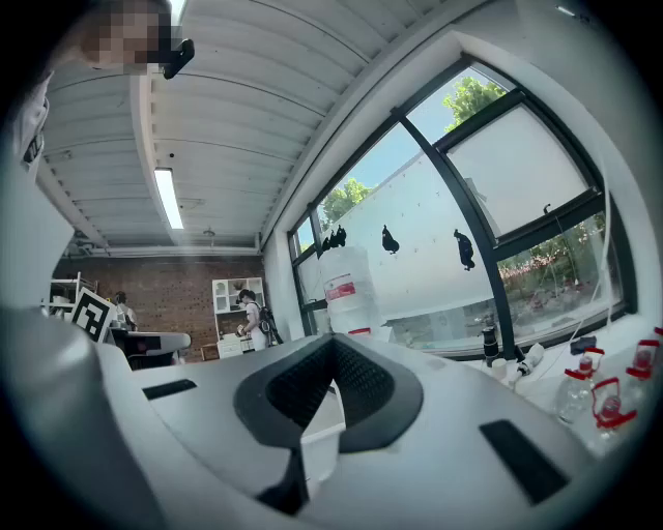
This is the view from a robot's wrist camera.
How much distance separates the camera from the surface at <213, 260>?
313cm
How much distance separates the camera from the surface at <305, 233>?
270cm
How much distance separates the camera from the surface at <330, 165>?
167cm
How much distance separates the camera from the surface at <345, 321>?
69cm
